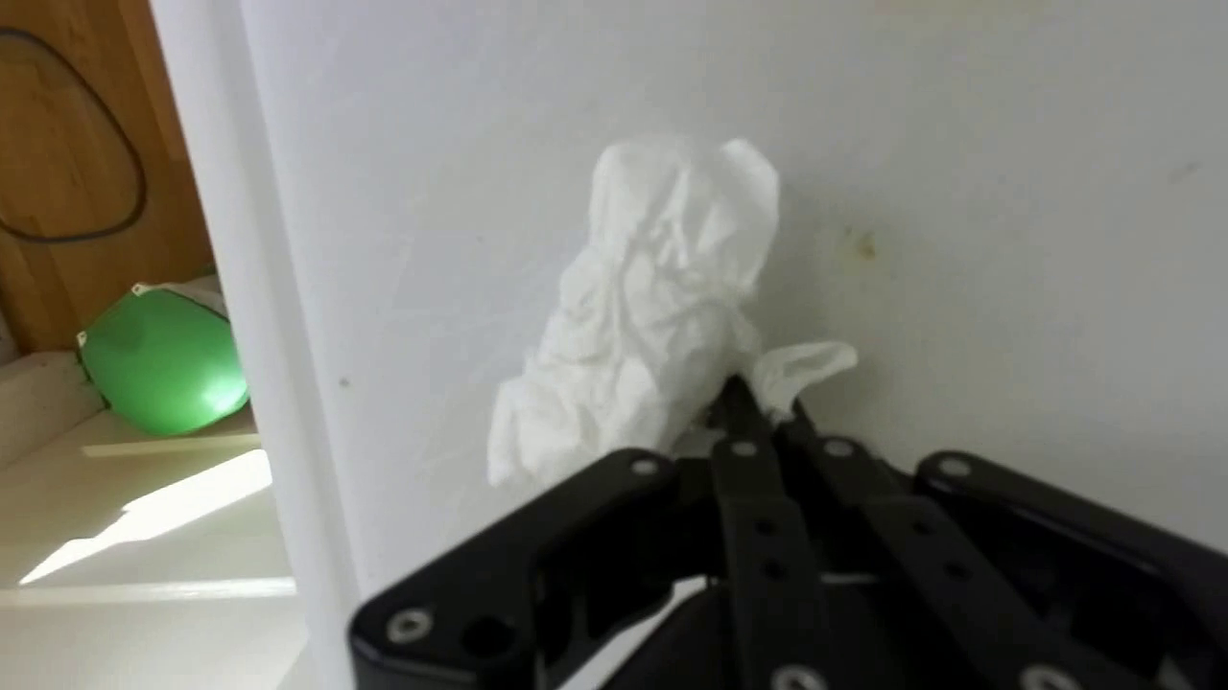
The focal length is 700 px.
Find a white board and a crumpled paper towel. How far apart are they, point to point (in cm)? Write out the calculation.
White board: at (1007, 326), depth ≈ 16.6 cm
Crumpled paper towel: at (647, 326), depth ≈ 14.8 cm
Gap across the image ≈ 8.6 cm
Depth gap = 16.6 - 14.8 = 1.8 cm
Straight-line distance = sqrt(gap across the image^2 + depth gap^2) = sqrt(8.6^2 + 1.8^2) = 8.8 cm
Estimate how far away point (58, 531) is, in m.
0.983
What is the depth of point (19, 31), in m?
1.165
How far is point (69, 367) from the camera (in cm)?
136.5
